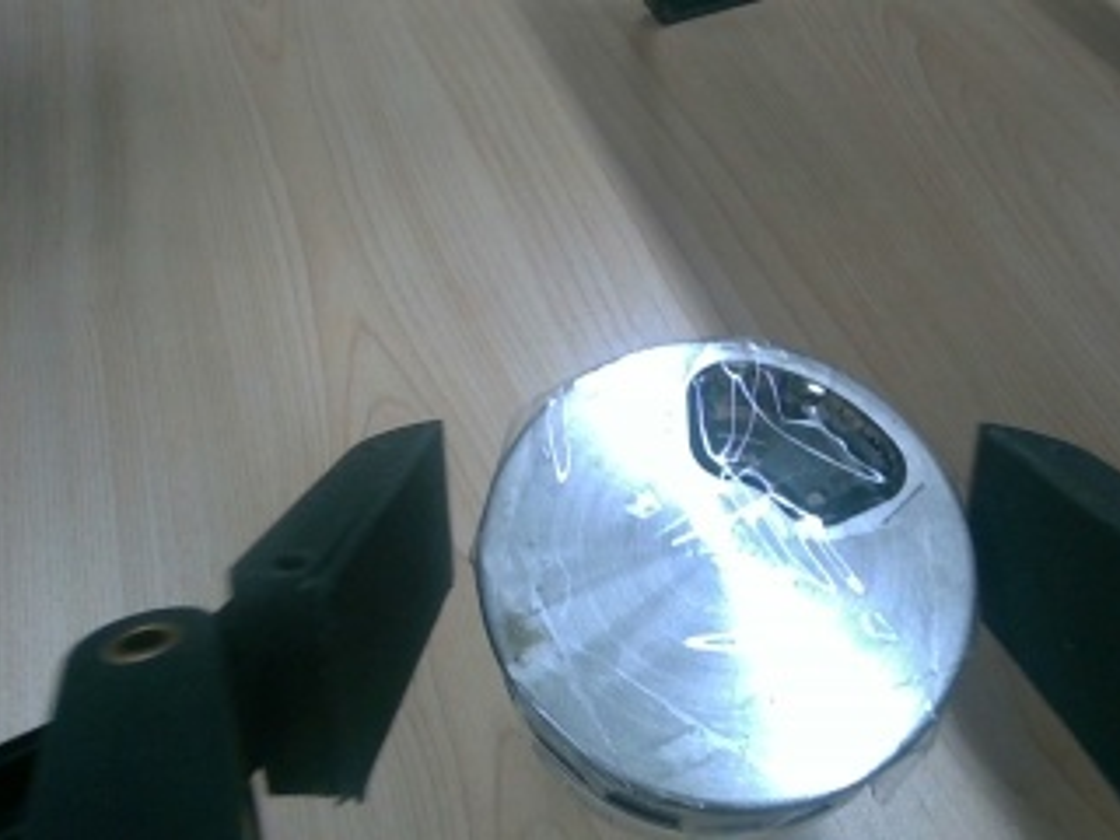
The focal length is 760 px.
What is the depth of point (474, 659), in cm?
24.2
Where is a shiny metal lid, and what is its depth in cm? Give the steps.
Position in the image: (670, 698)
Opposite edges: (502, 671), (950, 492)
Size in pixels = √((950 − 502)² + (671 − 492)²) = 482 px
Actual size ≈ 5.8 cm
Depth = focal length × actual size ÷ size in pixels = 760 × 5.8 ÷ 482 = 9.1 cm
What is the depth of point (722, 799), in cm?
7.8
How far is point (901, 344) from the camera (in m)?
0.306
